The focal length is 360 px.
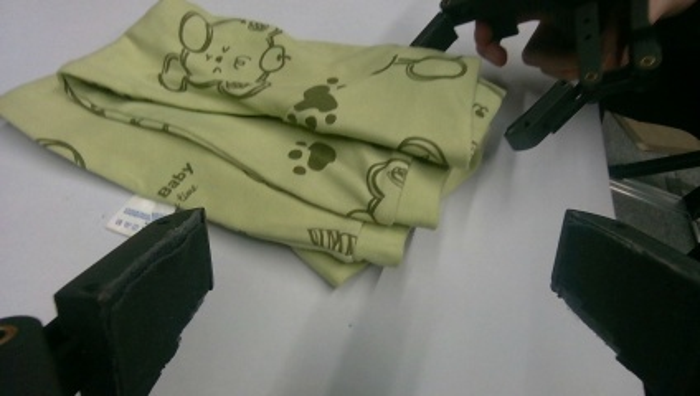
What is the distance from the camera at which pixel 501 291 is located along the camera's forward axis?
17.8 cm

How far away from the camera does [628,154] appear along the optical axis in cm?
138.3

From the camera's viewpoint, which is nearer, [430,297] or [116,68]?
[430,297]

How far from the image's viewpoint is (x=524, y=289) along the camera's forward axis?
0.592 ft

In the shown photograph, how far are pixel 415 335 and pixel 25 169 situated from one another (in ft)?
0.678

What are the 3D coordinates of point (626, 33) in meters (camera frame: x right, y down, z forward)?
(0.141, -0.084, 0.181)

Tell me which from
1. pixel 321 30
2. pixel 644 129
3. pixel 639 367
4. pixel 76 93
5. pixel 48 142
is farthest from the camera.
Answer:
pixel 644 129

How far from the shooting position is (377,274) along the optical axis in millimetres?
173

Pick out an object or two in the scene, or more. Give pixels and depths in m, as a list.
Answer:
- cloth (273, 149): 0.194 m

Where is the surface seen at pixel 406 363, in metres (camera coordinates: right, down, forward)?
(0.024, 0.069, 0.149)

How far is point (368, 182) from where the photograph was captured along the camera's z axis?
17.6 cm

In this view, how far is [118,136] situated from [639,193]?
150.2 centimetres

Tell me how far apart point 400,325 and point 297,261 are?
55 mm

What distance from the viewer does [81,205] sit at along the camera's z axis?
0.171 m

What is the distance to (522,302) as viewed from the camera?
0.176 meters

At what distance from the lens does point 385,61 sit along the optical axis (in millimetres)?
211

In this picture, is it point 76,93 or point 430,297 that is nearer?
point 430,297

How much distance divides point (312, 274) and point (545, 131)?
0.145 m
